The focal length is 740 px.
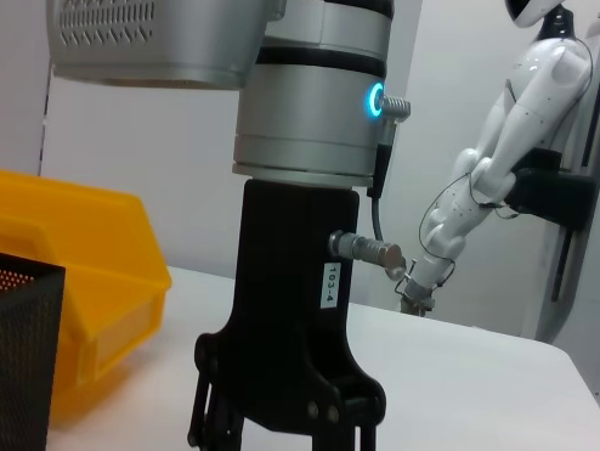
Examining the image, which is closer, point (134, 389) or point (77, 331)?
point (77, 331)

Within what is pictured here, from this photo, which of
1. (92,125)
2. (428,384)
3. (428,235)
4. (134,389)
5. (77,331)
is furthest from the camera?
(428,235)

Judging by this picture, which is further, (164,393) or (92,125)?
(92,125)

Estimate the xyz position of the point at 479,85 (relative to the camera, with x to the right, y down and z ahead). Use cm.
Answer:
(56.9, -44.7, 239.8)

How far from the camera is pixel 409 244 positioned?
251.6cm

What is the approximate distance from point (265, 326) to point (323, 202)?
5.4 cm

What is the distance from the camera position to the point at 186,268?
0.849 metres

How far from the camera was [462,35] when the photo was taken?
237.0cm

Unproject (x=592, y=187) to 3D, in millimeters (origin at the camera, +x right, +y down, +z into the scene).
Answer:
(714, -93, 1874)

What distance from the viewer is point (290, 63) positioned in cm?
26.8

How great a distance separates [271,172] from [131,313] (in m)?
0.244

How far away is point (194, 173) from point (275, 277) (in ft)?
1.833

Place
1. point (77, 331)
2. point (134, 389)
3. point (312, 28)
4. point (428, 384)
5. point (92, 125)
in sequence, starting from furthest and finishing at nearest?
point (92, 125), point (428, 384), point (134, 389), point (77, 331), point (312, 28)

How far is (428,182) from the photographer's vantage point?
247.4 cm

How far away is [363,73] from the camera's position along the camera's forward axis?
0.275 meters

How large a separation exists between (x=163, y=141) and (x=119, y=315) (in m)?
0.390

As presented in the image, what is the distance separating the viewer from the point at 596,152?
6.153ft

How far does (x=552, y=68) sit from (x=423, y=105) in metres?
0.684

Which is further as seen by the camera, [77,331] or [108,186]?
[108,186]

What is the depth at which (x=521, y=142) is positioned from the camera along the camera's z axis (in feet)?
5.898

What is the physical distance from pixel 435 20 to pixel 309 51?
7.290ft

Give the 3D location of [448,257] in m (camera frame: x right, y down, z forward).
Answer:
(0.375, 0.079, 1.901)

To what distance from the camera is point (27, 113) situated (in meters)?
0.816
